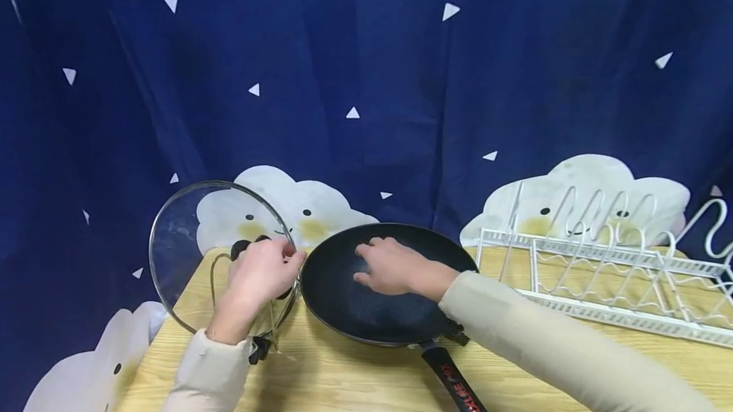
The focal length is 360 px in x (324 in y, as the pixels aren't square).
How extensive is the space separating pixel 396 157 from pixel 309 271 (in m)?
0.301

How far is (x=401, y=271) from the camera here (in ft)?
1.382

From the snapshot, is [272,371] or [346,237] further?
[346,237]

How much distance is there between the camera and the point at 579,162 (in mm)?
690

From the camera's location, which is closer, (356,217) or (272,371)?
(272,371)

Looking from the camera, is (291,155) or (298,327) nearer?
(298,327)

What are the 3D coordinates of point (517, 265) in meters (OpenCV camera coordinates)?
(0.299, 0.133, 0.747)

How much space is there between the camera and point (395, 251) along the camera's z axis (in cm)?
45.5

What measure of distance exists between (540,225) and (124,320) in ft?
2.595

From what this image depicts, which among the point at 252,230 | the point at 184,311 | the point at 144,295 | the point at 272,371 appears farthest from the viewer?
the point at 252,230

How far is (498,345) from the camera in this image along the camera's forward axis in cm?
36.2

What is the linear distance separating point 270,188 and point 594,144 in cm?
59.1

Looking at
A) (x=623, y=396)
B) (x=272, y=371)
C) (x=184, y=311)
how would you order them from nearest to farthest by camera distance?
(x=623, y=396) < (x=272, y=371) < (x=184, y=311)

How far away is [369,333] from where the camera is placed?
0.623 m

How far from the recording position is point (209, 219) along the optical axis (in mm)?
782

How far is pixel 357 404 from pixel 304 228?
0.420m

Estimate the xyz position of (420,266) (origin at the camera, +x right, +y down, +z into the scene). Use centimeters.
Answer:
(6.1, 7.8, 41.8)

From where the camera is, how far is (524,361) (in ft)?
1.140

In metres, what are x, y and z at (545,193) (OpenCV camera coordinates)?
(0.342, -0.025, 0.742)

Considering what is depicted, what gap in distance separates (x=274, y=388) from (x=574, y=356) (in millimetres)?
416

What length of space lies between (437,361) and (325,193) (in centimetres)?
42.1

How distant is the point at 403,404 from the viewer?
0.506 meters

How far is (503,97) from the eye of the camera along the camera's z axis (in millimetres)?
609
